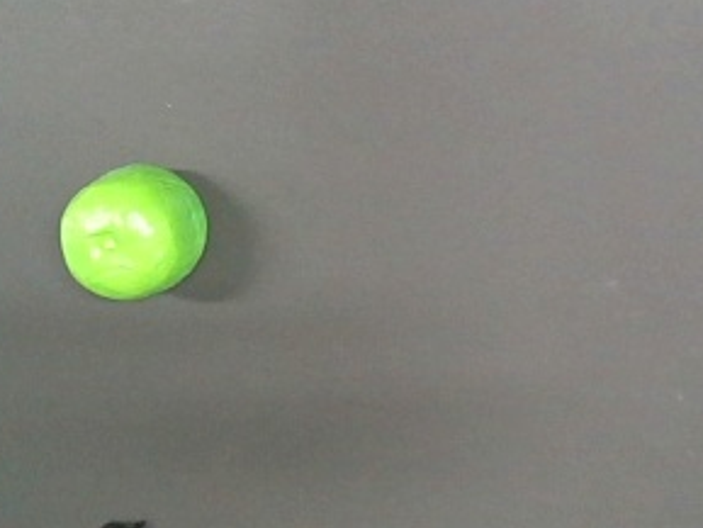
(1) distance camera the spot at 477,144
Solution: 56.1cm.
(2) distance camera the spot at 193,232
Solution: 56.8cm.
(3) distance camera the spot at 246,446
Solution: 62.8cm.
